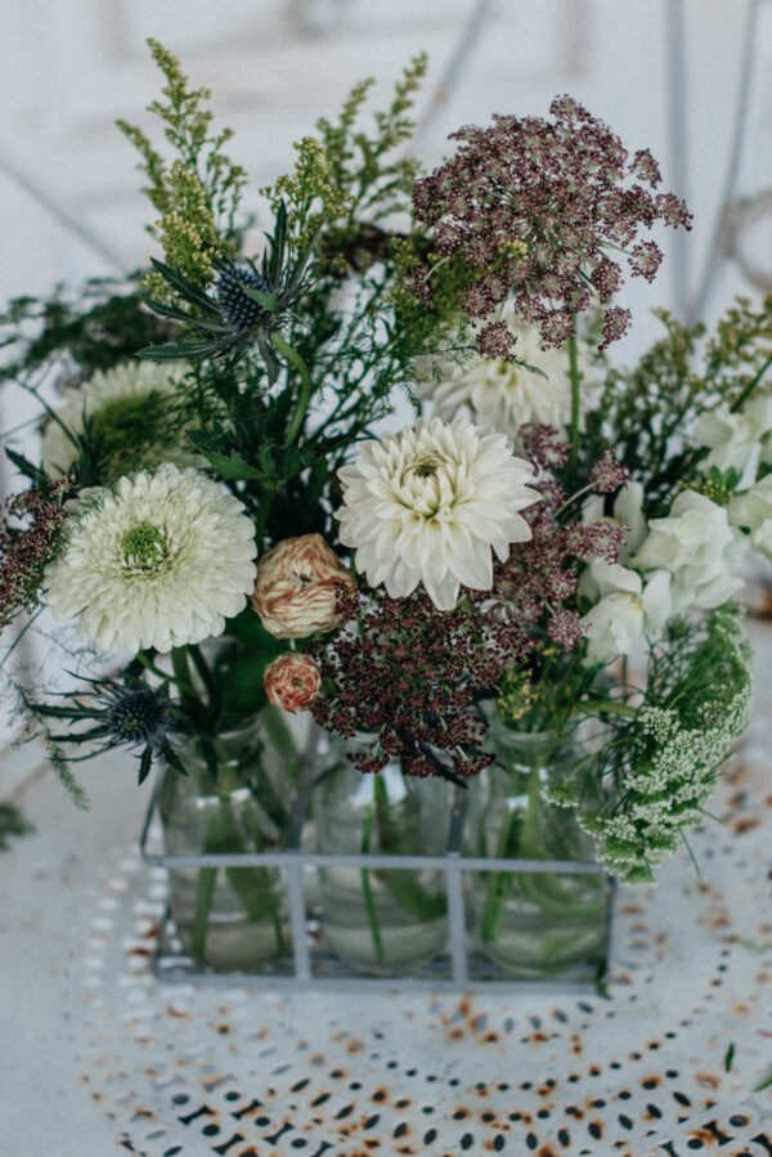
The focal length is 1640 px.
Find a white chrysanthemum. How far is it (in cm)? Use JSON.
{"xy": [155, 561], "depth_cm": 64.8}
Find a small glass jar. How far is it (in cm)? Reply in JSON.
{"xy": [230, 828], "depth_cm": 78.8}
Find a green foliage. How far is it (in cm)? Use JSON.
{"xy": [672, 743], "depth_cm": 68.5}
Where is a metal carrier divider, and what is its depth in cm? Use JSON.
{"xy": [375, 862], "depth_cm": 75.3}
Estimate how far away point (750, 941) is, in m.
0.809
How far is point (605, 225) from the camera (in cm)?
62.7
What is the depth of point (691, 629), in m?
0.780
